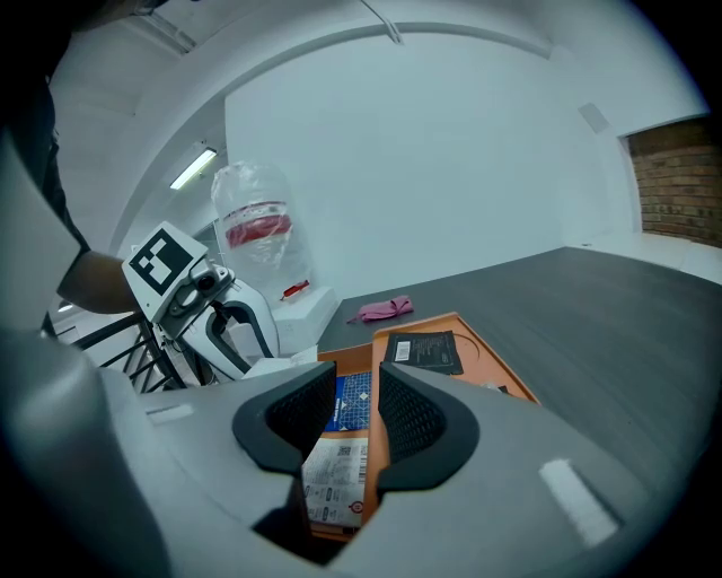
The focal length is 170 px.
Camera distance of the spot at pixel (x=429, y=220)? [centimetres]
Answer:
around 59.3 cm
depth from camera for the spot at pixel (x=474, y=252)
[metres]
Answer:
around 0.599 m
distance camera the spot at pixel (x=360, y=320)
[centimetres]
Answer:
around 48.3 cm
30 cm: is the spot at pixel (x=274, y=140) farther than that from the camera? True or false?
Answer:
true
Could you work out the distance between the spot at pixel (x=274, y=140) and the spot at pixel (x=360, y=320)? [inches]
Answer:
around 32.2 in
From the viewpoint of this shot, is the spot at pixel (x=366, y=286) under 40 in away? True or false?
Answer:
true
